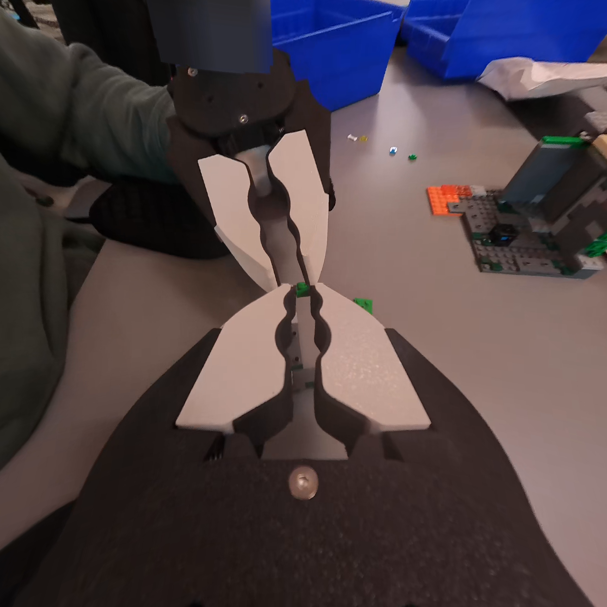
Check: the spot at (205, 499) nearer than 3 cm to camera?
nope
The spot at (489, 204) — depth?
29.5 cm
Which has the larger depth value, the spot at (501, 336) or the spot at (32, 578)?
the spot at (501, 336)
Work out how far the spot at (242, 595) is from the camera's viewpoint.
3.7 cm
